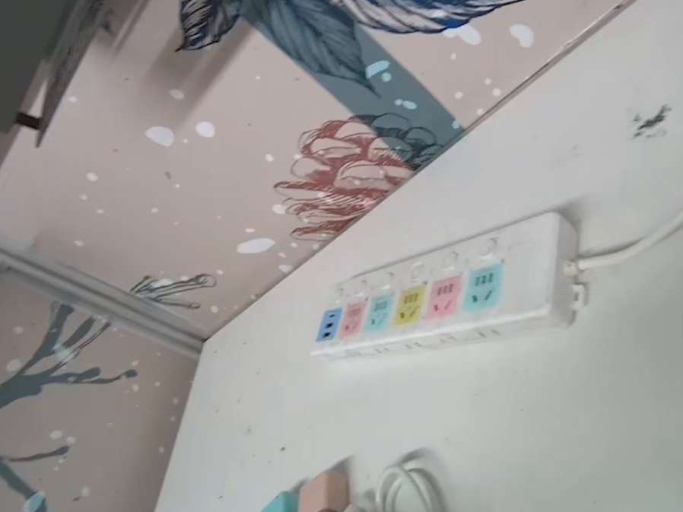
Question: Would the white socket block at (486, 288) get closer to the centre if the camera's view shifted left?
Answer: no

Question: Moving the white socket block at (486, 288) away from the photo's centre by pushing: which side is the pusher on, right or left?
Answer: left

